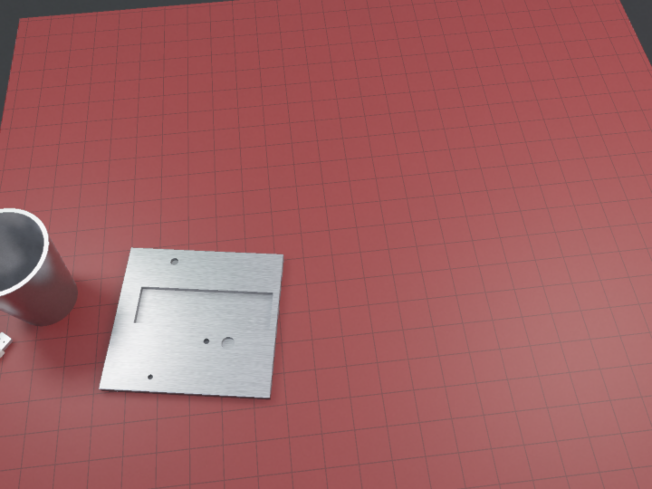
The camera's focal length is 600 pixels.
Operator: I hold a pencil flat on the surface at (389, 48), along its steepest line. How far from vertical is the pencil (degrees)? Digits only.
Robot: 90
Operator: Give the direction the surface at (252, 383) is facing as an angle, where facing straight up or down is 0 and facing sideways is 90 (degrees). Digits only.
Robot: 0
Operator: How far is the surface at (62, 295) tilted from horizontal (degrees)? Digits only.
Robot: 83
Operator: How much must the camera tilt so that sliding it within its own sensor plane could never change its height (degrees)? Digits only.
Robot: 28
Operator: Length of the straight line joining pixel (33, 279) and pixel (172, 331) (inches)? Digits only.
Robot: 5
